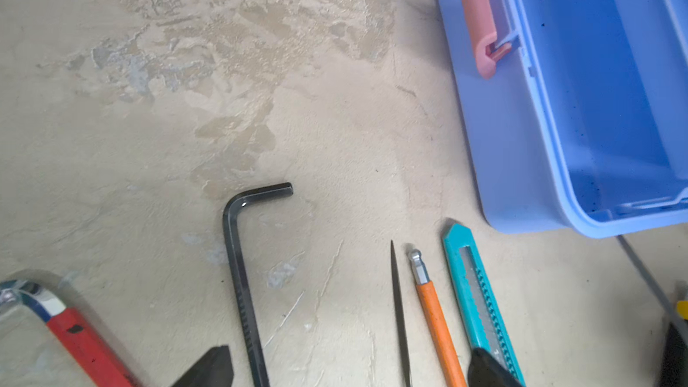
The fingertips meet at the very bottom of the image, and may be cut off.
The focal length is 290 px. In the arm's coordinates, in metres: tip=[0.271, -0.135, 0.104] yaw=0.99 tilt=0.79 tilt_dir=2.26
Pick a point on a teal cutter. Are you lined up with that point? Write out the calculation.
Teal cutter: pixel (476, 299)
Spot straight below the gripper: (301, 330)
Gap right in the picture: about 0.122 m
Gap up in the picture: about 0.015 m
Picture right, in the arm's axes = (cos(yaw), sin(yaw)) = (cos(0.99), sin(0.99)) = (0.549, 0.836)
Picture up, in the arm's axes = (-sin(yaw), cos(yaw)) = (-0.836, 0.549)
Move = gap right * picture right + gap up * picture up = 0.122 * (0.549, 0.836) + 0.015 * (-0.836, 0.549) = (0.054, 0.110) m
Goal = tip + move = (0.271, -0.135) + (0.054, 0.110) = (0.325, -0.025) m
Distance to move = sqrt(0.054^2 + 0.110^2) = 0.123 m
Lined up (within 0.02 m)? 0.123 >= 0.02, so no
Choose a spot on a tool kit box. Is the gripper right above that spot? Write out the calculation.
Tool kit box: pixel (601, 104)
Spot straight below the gripper: (301, 330)
Gap right in the picture: about 0.255 m
Gap up in the picture: about 0.169 m
Picture right, in the arm's axes = (cos(yaw), sin(yaw)) = (cos(0.99), sin(0.99)) = (0.549, 0.836)
Picture up, in the arm's axes = (-sin(yaw), cos(yaw)) = (-0.836, 0.549)
Move = gap right * picture right + gap up * picture up = 0.255 * (0.549, 0.836) + 0.169 * (-0.836, 0.549) = (-0.001, 0.306) m
Goal = tip + move = (0.271, -0.135) + (-0.001, 0.306) = (0.270, 0.171) m
Distance to move = sqrt((-0.001)^2 + 0.306^2) = 0.306 m
Lined up (within 0.02 m)? 0.306 >= 0.02, so no
